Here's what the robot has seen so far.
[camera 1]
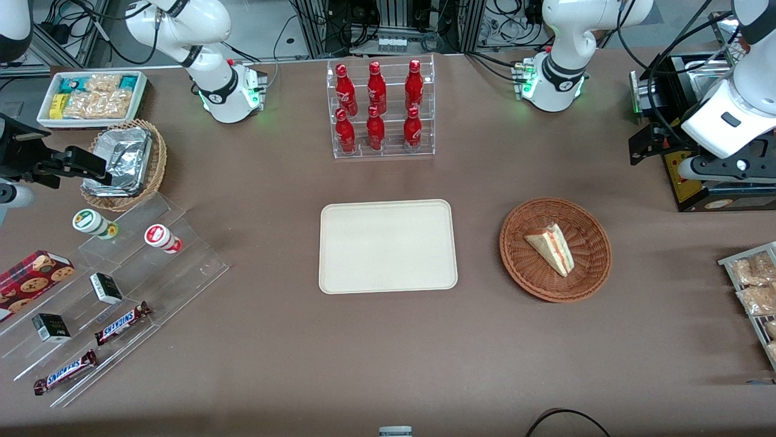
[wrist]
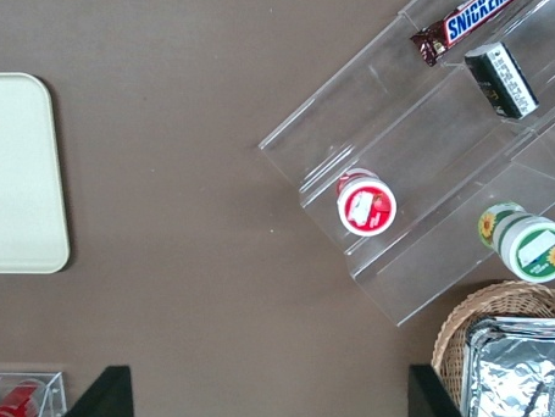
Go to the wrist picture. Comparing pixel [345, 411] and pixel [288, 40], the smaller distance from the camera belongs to pixel [288, 40].
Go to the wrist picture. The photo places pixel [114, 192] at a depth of 24.6 in.
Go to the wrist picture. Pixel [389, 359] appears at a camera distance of 25.8 in.
